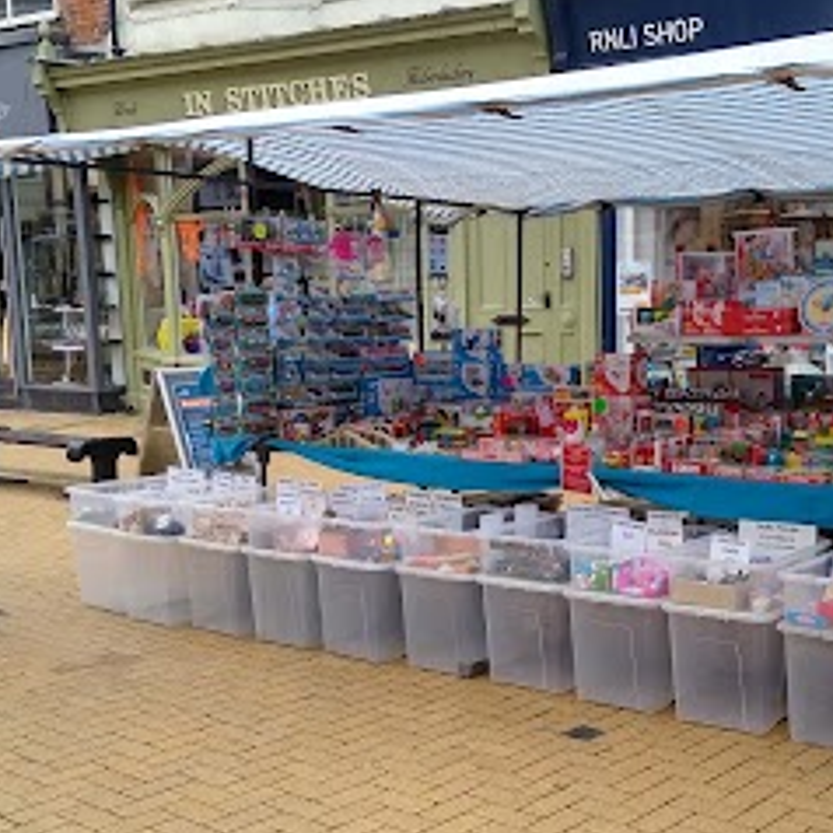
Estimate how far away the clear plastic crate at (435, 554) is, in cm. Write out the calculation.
Edges: (399, 548), (482, 555)
Actual size ≈ 37.8 cm
Size in the image = √((482 - 399)² + (555 - 548)²) = 83 px
Focal length ≈ 1310 px
Distance = focal length · actual size / size in the image = 1310 · 37.8 / 83 = 596.6 cm
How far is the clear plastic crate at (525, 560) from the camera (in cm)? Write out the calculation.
Edges: (483, 556), (569, 565)
Actual size ≈ 37.1 cm
Size in the image = √((569 - 483)² + (565 - 556)²) = 86 px
Distance = focal length · actual size / size in the image = 1310 · 37.1 / 86 = 565.1 cm
